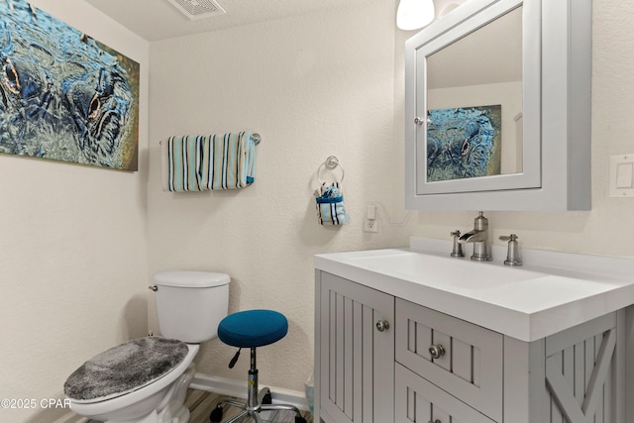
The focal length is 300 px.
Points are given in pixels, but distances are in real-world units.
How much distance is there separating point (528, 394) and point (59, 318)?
1902mm

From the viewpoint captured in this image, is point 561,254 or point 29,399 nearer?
point 561,254

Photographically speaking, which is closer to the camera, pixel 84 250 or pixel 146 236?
pixel 84 250

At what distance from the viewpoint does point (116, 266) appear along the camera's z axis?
1784 millimetres

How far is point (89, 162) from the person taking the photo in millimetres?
1612

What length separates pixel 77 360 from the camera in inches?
61.7

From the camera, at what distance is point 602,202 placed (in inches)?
34.8

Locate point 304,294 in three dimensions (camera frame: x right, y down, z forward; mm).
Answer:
(-69, 466, 1692)

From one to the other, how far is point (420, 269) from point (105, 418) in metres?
1.36

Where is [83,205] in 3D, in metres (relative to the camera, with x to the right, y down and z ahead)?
(-1.23, -0.03, 1.60)

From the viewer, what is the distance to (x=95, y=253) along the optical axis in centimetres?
166

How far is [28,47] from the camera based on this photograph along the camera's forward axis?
1.33 m

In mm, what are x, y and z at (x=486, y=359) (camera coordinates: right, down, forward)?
(351, 305, 624)

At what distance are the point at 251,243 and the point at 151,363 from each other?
0.75m

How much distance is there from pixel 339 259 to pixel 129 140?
5.10 ft

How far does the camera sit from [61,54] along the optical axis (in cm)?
146

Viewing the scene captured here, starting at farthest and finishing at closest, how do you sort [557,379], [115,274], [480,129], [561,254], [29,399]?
[115,274]
[29,399]
[480,129]
[561,254]
[557,379]

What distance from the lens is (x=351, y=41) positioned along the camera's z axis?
62.7 inches

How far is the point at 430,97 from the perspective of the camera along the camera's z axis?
50.8 inches

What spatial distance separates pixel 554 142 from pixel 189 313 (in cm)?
175

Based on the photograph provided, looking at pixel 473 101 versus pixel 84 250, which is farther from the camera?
pixel 84 250

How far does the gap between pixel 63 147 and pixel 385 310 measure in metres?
1.67

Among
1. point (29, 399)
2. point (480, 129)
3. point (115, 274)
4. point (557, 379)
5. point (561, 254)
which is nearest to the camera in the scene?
point (557, 379)
